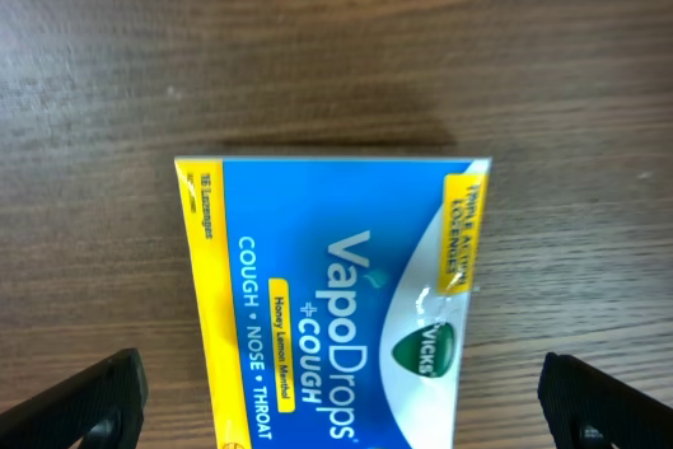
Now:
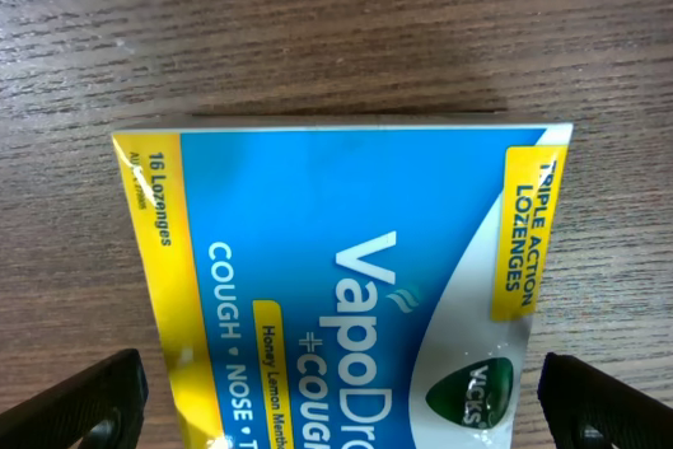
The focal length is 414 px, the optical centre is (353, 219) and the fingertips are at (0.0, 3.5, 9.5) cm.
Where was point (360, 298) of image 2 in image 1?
[344, 278]
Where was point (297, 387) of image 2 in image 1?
[298, 343]
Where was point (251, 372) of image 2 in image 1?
[264, 332]
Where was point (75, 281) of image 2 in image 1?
[122, 269]
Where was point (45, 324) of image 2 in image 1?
[94, 304]
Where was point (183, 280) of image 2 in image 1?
[219, 263]
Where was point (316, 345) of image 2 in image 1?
[312, 311]
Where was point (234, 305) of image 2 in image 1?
[255, 282]
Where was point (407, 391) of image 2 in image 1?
[378, 347]
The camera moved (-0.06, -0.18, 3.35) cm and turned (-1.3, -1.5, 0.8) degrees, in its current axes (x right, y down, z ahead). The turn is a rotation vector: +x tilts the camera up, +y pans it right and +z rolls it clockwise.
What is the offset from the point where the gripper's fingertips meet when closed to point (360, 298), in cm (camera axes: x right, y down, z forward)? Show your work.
In image 1: (344, 278)
Lens distortion: small
Without the rotation = (344, 278) rotated by (1.3, 1.5, -0.8) degrees = (356, 268)
Shift in y = 268 - 298 = -30 px
Pixels from centre = 268 - 219 = 49 px
Depth = (focal length × move down - pixels from centre × move ahead) / shift = (414 × (-0.18) - 49 × 3.35) / (-30) = (-74.52 - 164.15) / (-30) = -238.67 / (-30) = 8.0 cm
Right of the camera = (x - centre x) × depth / focal length = (360 - 353) × 8.0 / 414 = 0.1 cm
Down from the camera = (y - centre y) × depth / focal length = (298 - 219) × 8.0 / 414 = 1.5 cm
Offset = (right, down, depth) - fingertips = (0.1, 1.5, 8.0) - (0.0, 3.5, 9.5) = (0.1, -2.0, -1.5) cm
Between the fingers? no
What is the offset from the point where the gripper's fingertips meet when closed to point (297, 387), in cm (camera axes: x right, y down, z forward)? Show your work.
In image 1: (298, 343)
Lens distortion: small
Without the rotation = (298, 343) rotated by (1.3, 1.5, -0.8) degrees = (311, 333)
Shift in y = 333 - 387 = -54 px
Pixels from centre = 333 - 219 = 114 px
Depth = (focal length × move down - pixels from centre × move ahead) / shift = (414 × (-0.18) - 114 × 3.35) / (-54) = (-74.52 - 381.9) / (-54) = -456.42 / (-54) = 8.5 cm
Right of the camera = (x - centre x) × depth / focal length = (297 - 353) × 8.5 / 414 = -1.1 cm
Down from the camera = (y - centre y) × depth / focal length = (387 - 219) × 8.5 / 414 = 3.4 cm
Offset = (right, down, depth) - fingertips = (-1.1, 3.4, 8.5) - (0.0, 3.5, 9.5) = (-1.1, -0.1, -1.0) cm
Between the fingers? yes
